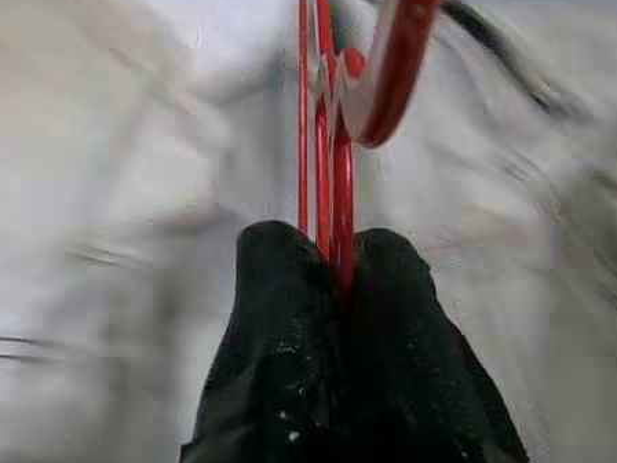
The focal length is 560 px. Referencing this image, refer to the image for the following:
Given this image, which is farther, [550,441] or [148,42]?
[148,42]

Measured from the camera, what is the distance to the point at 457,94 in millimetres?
295

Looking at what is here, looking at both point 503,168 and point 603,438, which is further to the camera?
point 503,168

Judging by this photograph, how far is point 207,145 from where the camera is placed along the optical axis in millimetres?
247

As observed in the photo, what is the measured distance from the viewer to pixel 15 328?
0.176 m

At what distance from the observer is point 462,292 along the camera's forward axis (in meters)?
0.210

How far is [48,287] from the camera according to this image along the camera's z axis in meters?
0.187

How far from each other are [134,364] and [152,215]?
0.199 ft

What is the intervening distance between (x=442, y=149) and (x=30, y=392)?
0.639 ft

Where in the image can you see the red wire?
(321,146)

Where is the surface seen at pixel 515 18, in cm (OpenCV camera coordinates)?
(13.4, -13.8, 36.0)

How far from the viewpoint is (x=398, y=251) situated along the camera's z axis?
8.4 centimetres

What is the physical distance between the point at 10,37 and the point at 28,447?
172 millimetres

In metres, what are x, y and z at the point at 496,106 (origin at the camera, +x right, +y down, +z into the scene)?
(0.097, -0.064, 0.288)

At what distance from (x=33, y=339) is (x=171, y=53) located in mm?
175

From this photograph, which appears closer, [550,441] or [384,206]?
[550,441]

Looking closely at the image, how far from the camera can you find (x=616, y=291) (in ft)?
0.697

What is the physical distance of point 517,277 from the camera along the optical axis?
21.6cm
